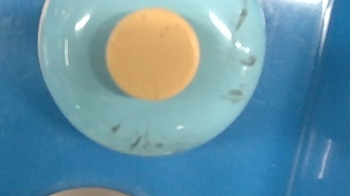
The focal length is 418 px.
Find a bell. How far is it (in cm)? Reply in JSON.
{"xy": [151, 41], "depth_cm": 8.8}
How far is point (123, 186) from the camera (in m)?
0.143
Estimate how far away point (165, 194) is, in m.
0.143
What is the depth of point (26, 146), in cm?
14.1
